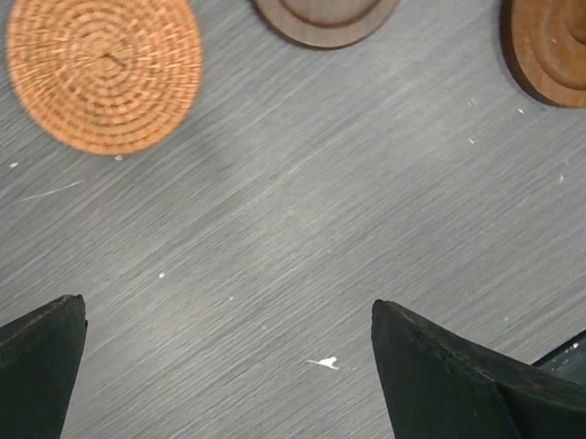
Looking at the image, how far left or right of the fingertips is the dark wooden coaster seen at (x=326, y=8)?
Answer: right by 5 centimetres
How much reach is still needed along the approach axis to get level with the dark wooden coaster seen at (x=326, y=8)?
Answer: approx. 18 centimetres
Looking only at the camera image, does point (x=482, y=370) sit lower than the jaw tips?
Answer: yes
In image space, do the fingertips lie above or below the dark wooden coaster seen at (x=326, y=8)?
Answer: below
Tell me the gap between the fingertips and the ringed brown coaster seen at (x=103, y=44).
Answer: approx. 17 centimetres
